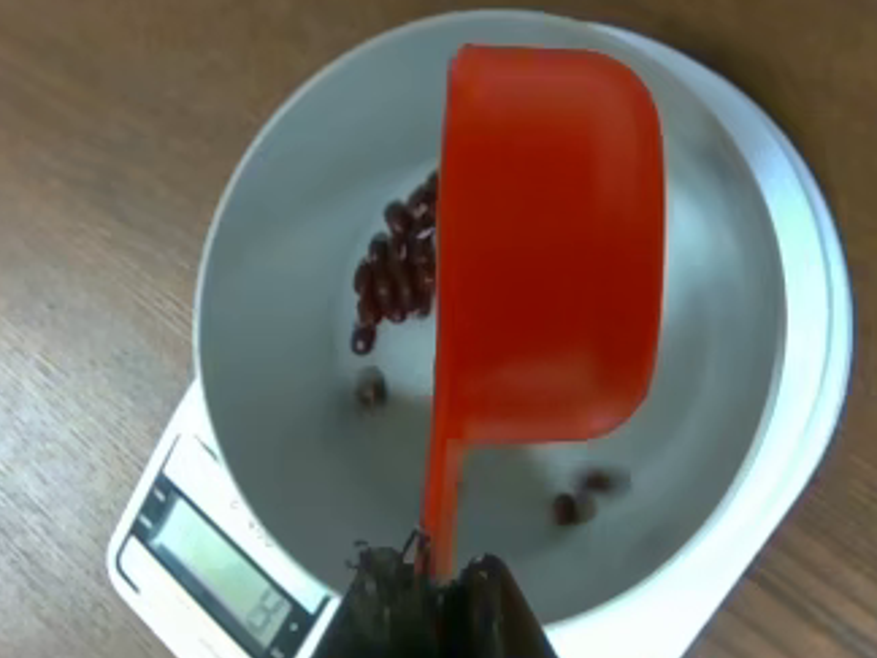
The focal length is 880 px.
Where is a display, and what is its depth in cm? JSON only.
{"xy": [190, 537], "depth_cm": 26.3}
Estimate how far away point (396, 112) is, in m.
0.20
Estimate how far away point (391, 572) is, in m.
0.09
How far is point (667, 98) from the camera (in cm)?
16.1
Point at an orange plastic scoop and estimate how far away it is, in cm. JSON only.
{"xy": [550, 155], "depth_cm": 10.0}
